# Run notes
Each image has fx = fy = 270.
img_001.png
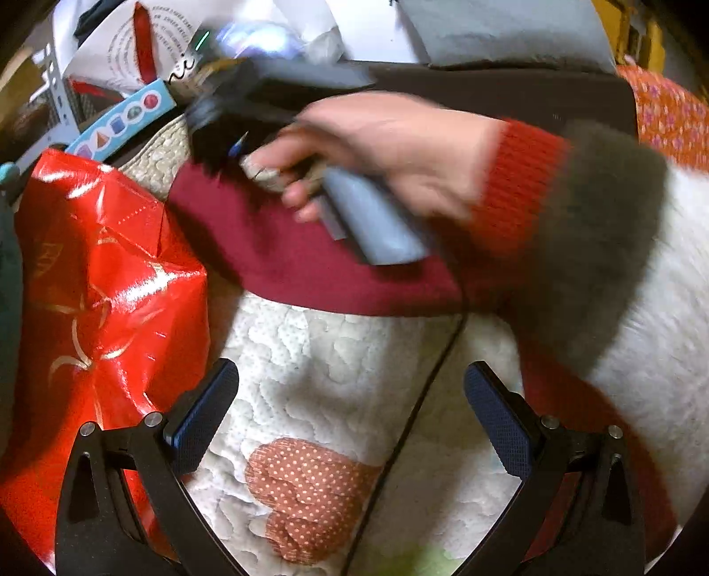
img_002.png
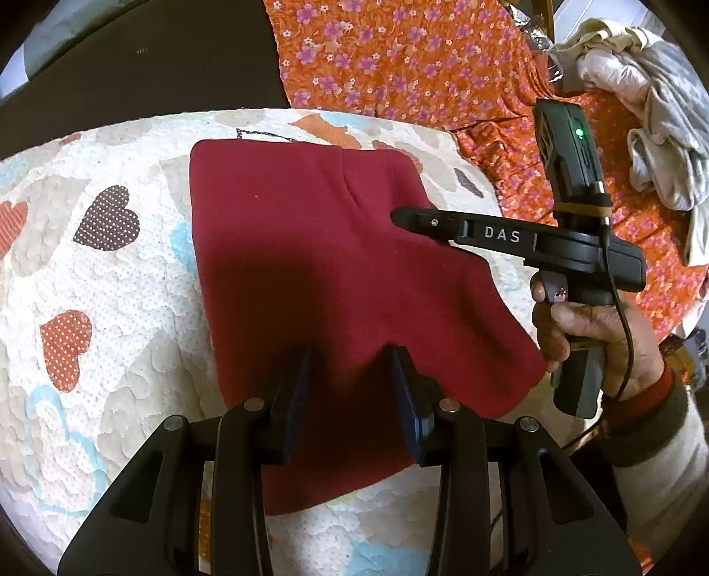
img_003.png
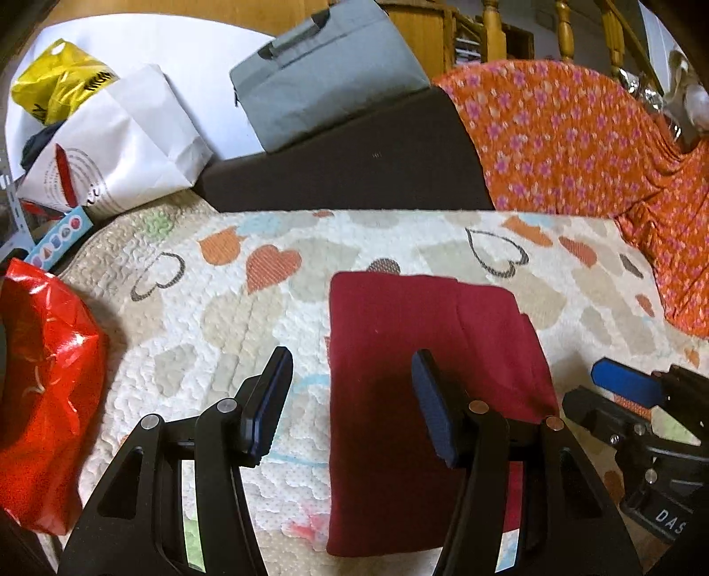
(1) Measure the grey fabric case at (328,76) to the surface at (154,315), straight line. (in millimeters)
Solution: 496 mm
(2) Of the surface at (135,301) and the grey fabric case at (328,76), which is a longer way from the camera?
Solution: the grey fabric case at (328,76)
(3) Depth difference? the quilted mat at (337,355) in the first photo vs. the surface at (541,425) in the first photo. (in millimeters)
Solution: 135 mm
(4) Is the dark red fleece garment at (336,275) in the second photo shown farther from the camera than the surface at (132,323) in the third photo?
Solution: no
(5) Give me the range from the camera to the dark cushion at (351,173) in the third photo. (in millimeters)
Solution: 490 mm
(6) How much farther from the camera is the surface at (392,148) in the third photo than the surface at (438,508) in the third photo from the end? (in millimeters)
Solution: 321 mm
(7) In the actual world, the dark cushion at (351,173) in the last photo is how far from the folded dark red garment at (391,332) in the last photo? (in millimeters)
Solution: 374 mm
